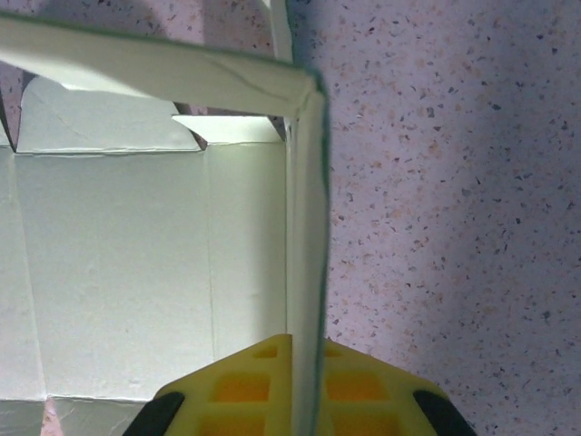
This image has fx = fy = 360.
A string stretched from point <138, 387> to point <426, 361> would measure 15.5 cm.
Of the pair point <138, 387> and point <506, 285>, the one farther out is point <138, 387>.
Relative to the camera, point <426, 361> sits at a depth of 17.9 cm.
The camera's distance to point <26, 151> comes out to 17.7 cm.
Looking through the camera, point <152, 140> is about 17.1 cm away.
distance from point <536, 138> to point <284, 36> is roughly 12.1 cm
